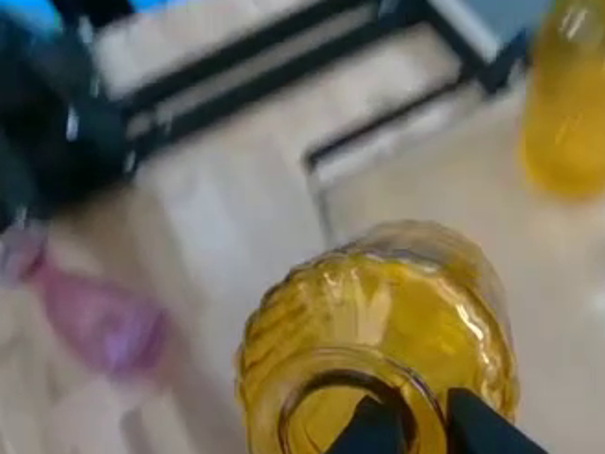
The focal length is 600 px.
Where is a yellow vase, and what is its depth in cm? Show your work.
Location: (382, 314)
Edge pixels: (239, 401), (511, 350)
Size in pixels = √((511 - 239)² + (401 - 350)²) = 277 px
Actual size ≈ 5.5 cm
Distance from the camera = focal length · actual size / size in pixels = 600 · 5.5 / 277 = 11.9 cm
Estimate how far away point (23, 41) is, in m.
0.463
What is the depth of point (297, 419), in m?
0.108
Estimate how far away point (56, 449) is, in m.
0.458
